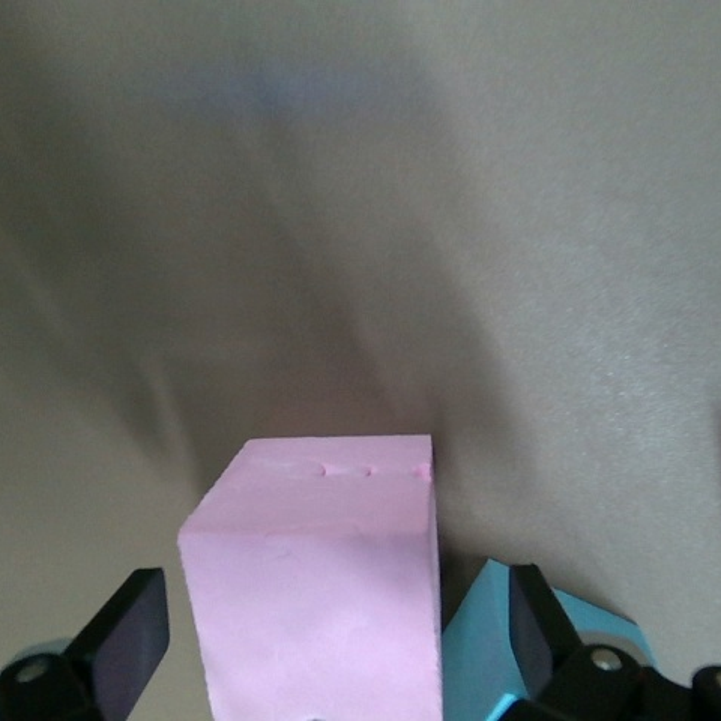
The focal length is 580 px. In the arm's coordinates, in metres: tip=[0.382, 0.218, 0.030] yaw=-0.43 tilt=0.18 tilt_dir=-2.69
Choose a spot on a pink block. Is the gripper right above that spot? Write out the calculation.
Pink block: at (317, 577)
Going straight down, the gripper lands at: (339, 574)
Error right in the image ~ 0.000 m
Error up in the image ~ 0.017 m
Image right, in the arm's axes = (cos(yaw), sin(yaw)) = (cos(-0.43), sin(-0.43)) = (0.909, -0.417)
Image up, in the arm's axes = (-sin(yaw), cos(yaw)) = (0.417, 0.909)
Move = error right * image right + error up * image up = 0.000 * (0.909, -0.417) + 0.017 * (0.417, 0.909) = (0.007, 0.015) m
New position = tip + move = (0.382, 0.218) + (0.007, 0.015) = (0.389, 0.233) m
Length of the move = sqrt(0.007**2 + 0.015**2) = 0.017 m
Lined up (within 0.02 m)? 0.017 < 0.02, so yes
